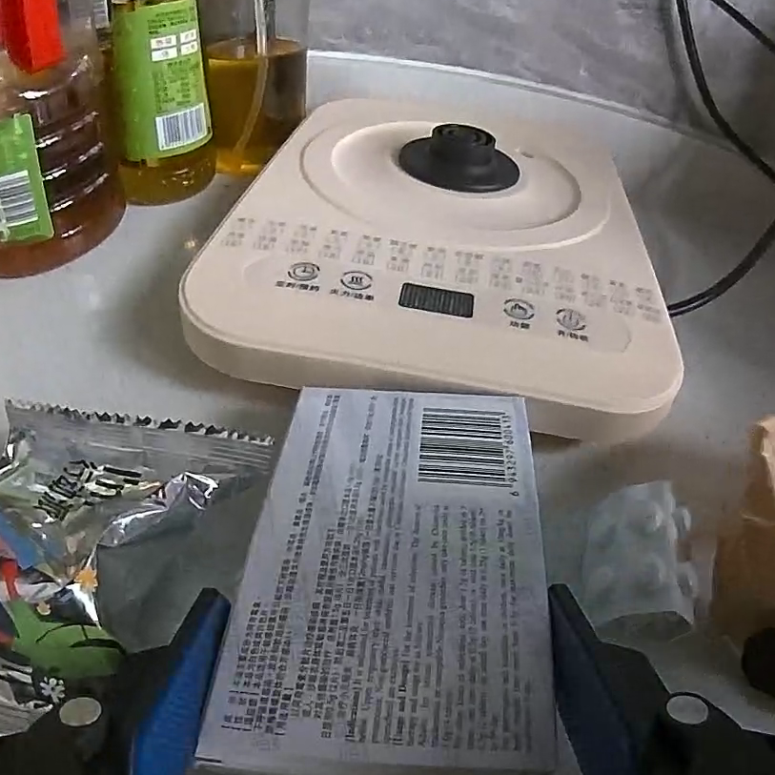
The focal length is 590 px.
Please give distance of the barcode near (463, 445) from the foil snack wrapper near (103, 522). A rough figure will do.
9 centimeters
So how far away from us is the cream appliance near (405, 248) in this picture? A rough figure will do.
20 centimeters
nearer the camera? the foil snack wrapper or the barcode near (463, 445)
the foil snack wrapper
